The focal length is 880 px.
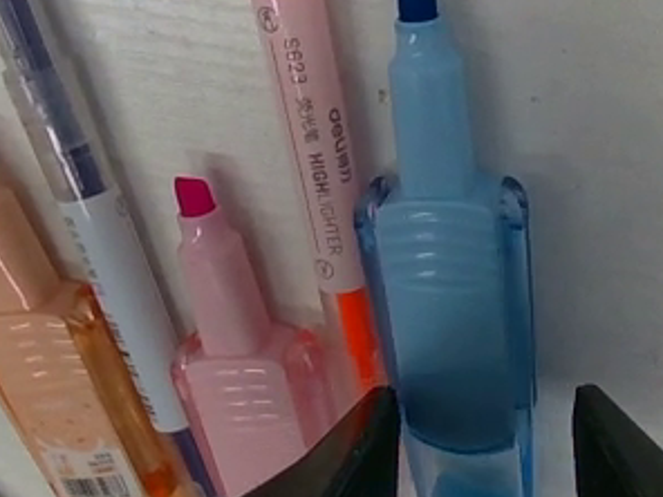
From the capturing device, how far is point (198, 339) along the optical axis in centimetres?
16.4

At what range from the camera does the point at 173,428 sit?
0.171m

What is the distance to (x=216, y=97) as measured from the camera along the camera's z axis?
0.469 ft

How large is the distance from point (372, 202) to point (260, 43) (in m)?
0.029

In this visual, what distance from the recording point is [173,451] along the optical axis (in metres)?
0.176

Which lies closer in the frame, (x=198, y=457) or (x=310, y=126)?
(x=310, y=126)

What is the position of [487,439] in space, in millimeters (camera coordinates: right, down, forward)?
(25, 31, 141)

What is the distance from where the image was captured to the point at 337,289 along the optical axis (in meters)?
0.146

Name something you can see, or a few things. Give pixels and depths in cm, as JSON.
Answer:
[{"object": "orange marker", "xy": [52, 379], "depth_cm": 16.7}, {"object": "blue-grey pen", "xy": [52, 155], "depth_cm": 14.7}, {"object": "pink marker", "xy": [243, 368], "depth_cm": 15.7}, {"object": "blue marker", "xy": [444, 312], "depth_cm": 13.2}]

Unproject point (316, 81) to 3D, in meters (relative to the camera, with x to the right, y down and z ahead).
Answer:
(-0.002, -0.024, 0.132)

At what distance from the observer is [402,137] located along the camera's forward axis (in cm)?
12.6

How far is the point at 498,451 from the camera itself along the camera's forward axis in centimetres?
14.1

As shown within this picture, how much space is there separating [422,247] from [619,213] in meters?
0.033

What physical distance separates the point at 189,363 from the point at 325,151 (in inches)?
1.91

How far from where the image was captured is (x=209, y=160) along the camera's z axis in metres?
0.149

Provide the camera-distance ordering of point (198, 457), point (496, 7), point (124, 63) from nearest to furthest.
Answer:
point (496, 7) → point (124, 63) → point (198, 457)

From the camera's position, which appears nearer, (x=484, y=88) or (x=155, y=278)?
(x=484, y=88)
